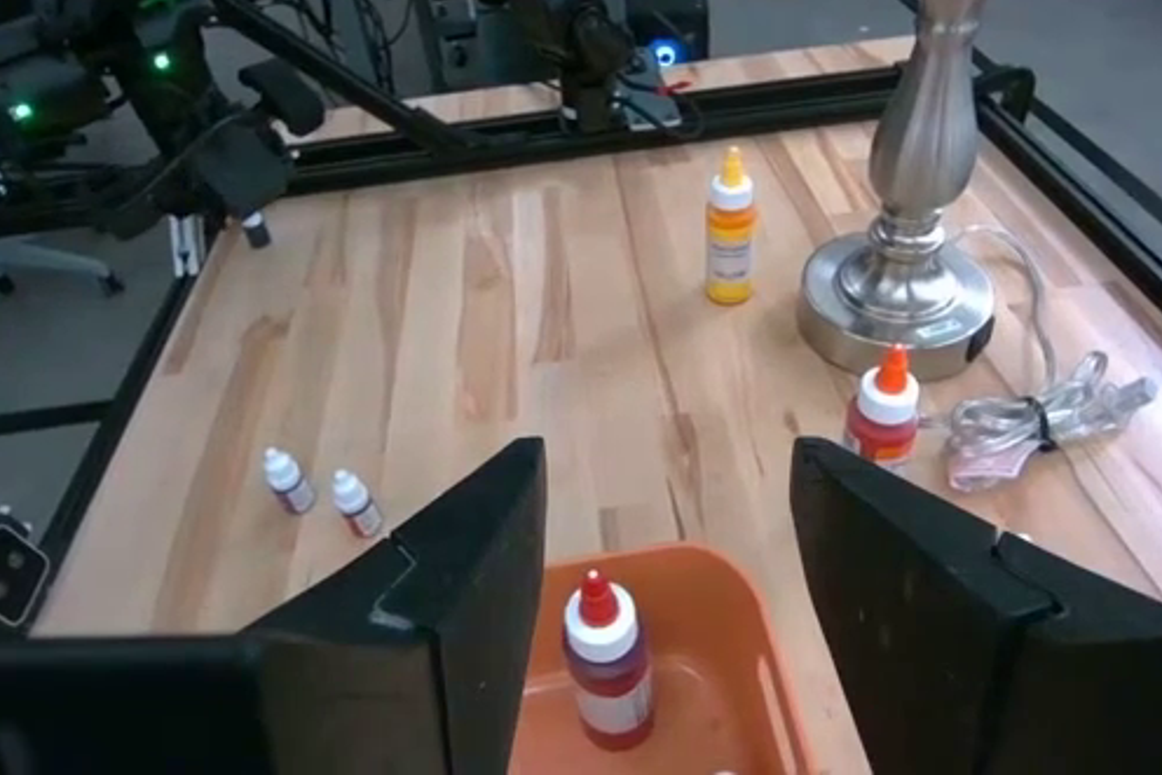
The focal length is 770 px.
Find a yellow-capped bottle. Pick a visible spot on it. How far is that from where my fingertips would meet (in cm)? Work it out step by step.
Where the fingertips would meet: at (686, 480), depth ≈ 10.9 cm
Yellow-capped bottle: at (734, 214), depth ≈ 51.6 cm
Ahead = object depth - fingertip depth = 51.6 - 10.9 = 40.7 cm
Right of the fingertips ≈ 7.2 cm
Down from the fingertips ≈ -11.0 cm
Straight-line distance = √(ahead² + right² + down²) = √(40.7² + 7.2² + (-11.0)²) = 42.8 cm
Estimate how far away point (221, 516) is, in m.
0.463
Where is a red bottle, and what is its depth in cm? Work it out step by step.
Pixel: (884, 408)
Opposite edges: (858, 394), (916, 413)
Span in pixels = √((916 - 858)² + (413 - 394)²) = 61 px
Real span ≈ 2.8 cm
Distance = focal length × real span / span in pixels = 770 × 2.8 / 61 = 35.3 cm
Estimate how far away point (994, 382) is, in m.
0.488
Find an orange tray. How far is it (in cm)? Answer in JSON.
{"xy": [722, 696], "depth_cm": 35.2}
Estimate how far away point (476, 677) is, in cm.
6.9
